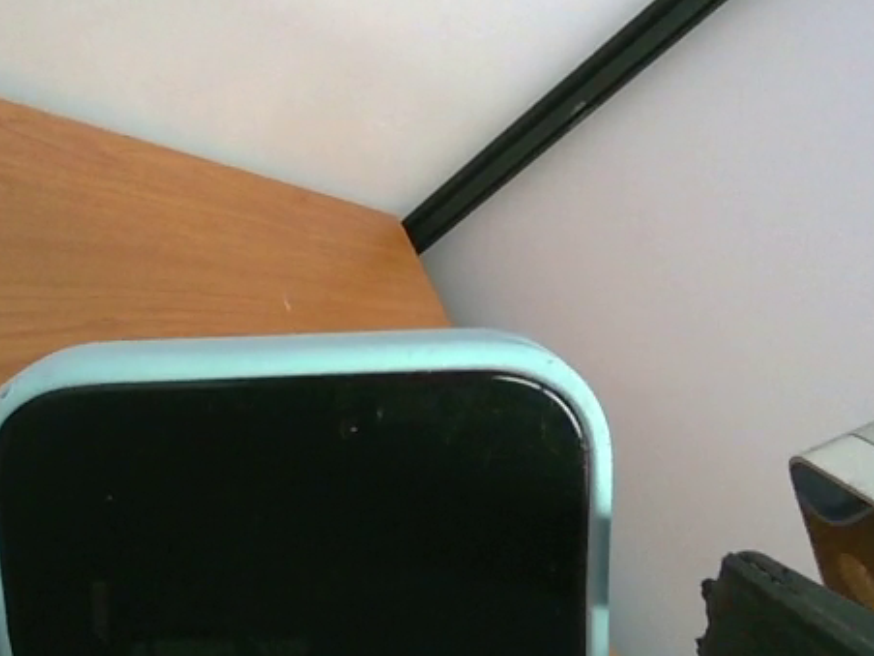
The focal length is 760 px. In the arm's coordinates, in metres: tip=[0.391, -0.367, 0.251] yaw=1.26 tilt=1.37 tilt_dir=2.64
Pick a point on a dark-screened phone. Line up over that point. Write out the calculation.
Dark-screened phone: pixel (291, 575)
Where the gripper would land: (350, 600)
Error right in the picture ≈ -0.010 m
Error up in the picture ≈ 0.000 m
Picture right, in the arm's axes = (cos(yaw), sin(yaw)) = (cos(1.26), sin(1.26)) = (0.306, 0.952)
Picture up, in the arm's axes = (-sin(yaw), cos(yaw)) = (-0.952, 0.306)
Move = error right × picture right + error up × picture up = -0.010 × (0.306, 0.952) + 0.000 × (-0.952, 0.306) = (-0.003, -0.010) m
Target = tip + move = (0.391, -0.367) + (-0.003, -0.010) = (0.388, -0.377) m
Distance to move = √((-0.003)² + (-0.010)²) = 0.010 m
Lined up before moving (within 0.02 m)? 0.010 < 0.02, so yes
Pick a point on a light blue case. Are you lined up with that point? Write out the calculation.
Light blue case: pixel (291, 357)
Where the gripper would land: (350, 600)
Error right in the picture ≈ -0.025 m
Error up in the picture ≈ 0.014 m
Picture right, in the arm's axes = (cos(yaw), sin(yaw)) = (cos(1.26), sin(1.26)) = (0.306, 0.952)
Picture up, in the arm's axes = (-sin(yaw), cos(yaw)) = (-0.952, 0.306)
Move = error right × picture right + error up × picture up = -0.025 × (0.306, 0.952) + 0.014 × (-0.952, 0.306) = (-0.021, -0.020) m
Target = tip + move = (0.391, -0.367) + (-0.021, -0.020) = (0.370, -0.387) m
Distance to move = √((-0.021)² + (-0.020)²) = 0.029 m
Lined up (within 0.02 m)? 0.029 ≥ 0.02, so no
